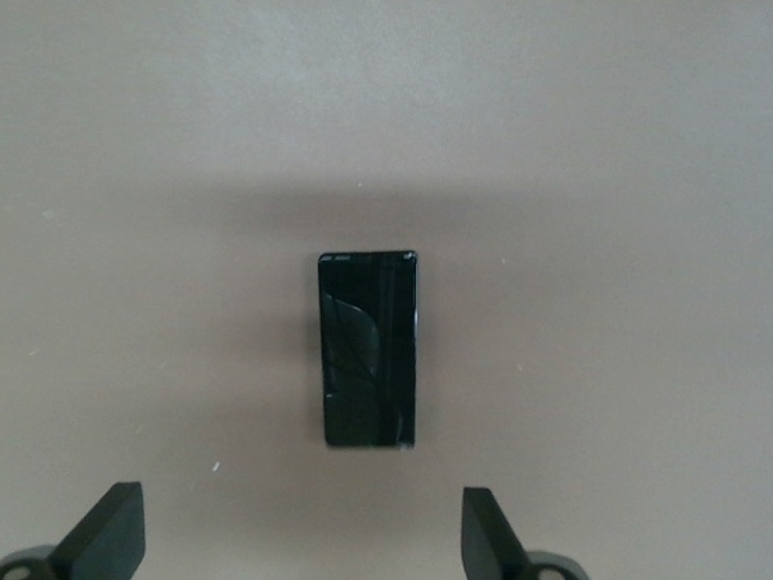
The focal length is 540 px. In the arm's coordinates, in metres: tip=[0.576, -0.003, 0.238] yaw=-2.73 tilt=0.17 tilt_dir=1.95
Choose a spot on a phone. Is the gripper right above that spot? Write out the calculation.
Phone: pixel (366, 289)
Where the gripper would land: (326, 295)
Error right in the picture ~ 0.028 m
Error up in the picture ~ 0.004 m
Picture right, in the arm's axes = (cos(yaw), sin(yaw)) = (cos(-2.73), sin(-2.73)) = (-0.916, -0.400)
Picture up, in the arm's axes = (-sin(yaw), cos(yaw)) = (0.400, -0.916)
Move = error right * picture right + error up * picture up = 0.028 * (-0.916, -0.400) + 0.004 * (0.400, -0.916) = (-0.024, -0.015) m
Goal = tip + move = (0.576, -0.003) + (-0.024, -0.015) = (0.552, -0.018) m
Distance to move = sqrt((-0.024)**2 + (-0.015)**2) = 0.028 m
Lined up (within 0.02 m)? 0.028 >= 0.02, so no
